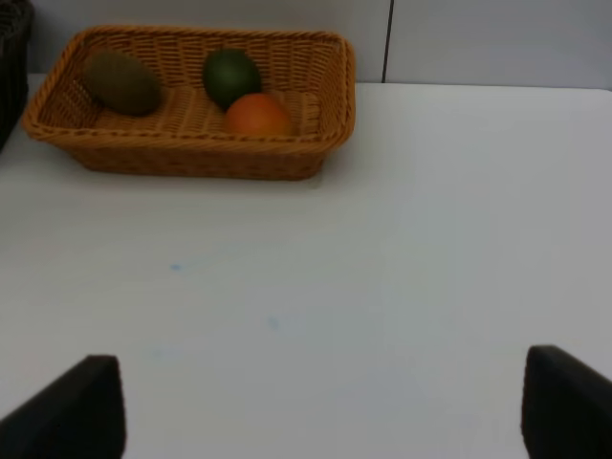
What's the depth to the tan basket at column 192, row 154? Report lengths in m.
0.518 meters

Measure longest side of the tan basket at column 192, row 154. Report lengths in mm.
297 millimeters

